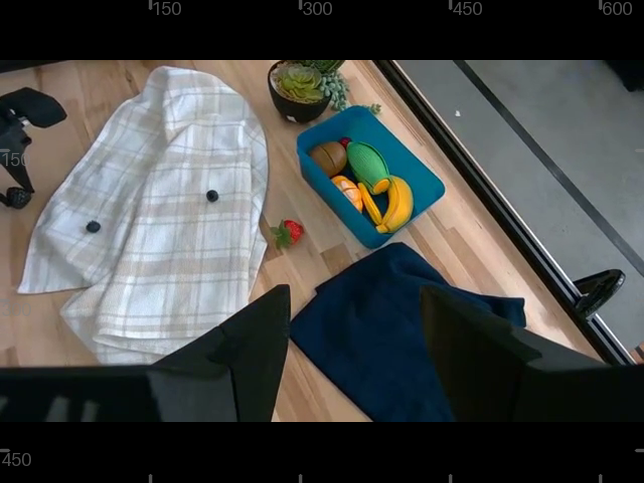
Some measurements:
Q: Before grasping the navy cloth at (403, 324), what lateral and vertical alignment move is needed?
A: 8.3 cm to the right, 18.4 cm down
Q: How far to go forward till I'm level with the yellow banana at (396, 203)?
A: 35.4 cm
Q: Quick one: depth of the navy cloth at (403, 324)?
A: 40.8 cm
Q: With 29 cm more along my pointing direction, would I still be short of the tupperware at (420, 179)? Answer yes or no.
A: yes
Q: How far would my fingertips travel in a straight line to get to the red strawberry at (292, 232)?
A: 32.1 cm
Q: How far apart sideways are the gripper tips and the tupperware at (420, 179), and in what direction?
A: 12.0 cm to the right
